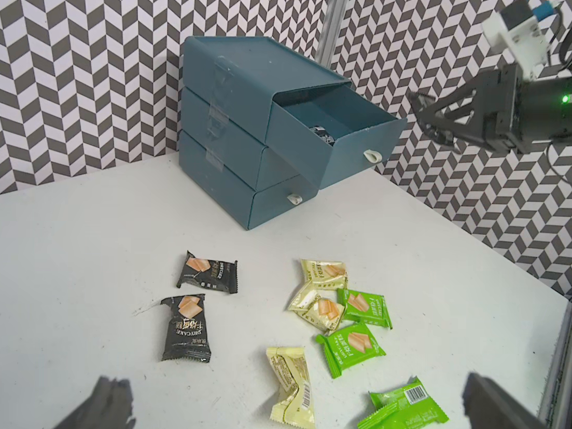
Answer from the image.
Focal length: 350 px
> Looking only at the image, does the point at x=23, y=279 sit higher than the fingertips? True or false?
True.
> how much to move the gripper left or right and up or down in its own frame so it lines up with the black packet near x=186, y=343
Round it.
Left 10 centimetres / down 24 centimetres.
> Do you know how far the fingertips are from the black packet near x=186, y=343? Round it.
34 centimetres.
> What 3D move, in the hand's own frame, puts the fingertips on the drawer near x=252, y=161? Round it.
Left 3 centimetres / down 12 centimetres / forward 41 centimetres.
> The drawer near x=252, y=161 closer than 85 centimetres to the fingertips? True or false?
True.
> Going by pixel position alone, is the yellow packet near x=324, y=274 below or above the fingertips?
Above.
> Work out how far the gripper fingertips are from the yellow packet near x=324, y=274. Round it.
45 centimetres.
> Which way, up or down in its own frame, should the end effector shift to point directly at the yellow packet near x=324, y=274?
Down.
